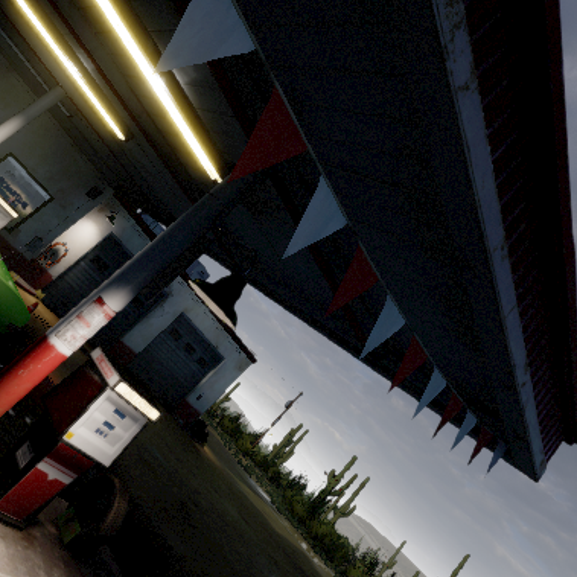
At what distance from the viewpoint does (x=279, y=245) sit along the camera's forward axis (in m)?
7.25

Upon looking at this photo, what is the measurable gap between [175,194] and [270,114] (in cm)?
846

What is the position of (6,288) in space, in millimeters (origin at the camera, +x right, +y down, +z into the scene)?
(-4354, -30, 7450)

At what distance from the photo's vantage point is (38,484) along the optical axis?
175 inches

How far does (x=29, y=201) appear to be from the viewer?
13.7 metres

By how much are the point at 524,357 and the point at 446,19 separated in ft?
9.46

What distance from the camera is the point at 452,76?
2225 mm

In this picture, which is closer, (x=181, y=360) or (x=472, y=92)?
(x=472, y=92)

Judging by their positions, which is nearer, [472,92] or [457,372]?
[472,92]

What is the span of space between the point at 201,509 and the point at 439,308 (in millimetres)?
9920

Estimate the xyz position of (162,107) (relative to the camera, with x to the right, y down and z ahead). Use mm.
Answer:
(-1757, -2534, 6517)

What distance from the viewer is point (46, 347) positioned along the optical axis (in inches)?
158

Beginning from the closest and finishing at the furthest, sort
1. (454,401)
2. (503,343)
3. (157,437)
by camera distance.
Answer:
1. (503,343)
2. (454,401)
3. (157,437)

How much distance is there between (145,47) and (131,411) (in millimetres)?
3818

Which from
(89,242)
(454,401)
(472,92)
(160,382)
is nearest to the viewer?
(472,92)

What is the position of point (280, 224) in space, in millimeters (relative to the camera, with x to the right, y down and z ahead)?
(-106, -883, 6476)

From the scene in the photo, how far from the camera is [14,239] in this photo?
1379 cm

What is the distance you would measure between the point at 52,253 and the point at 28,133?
408 cm

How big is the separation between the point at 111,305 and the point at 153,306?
49.2 feet

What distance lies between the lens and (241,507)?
19.1 meters

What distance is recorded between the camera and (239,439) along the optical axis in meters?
46.6

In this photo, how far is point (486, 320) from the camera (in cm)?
367

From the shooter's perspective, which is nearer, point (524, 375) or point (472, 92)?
point (472, 92)
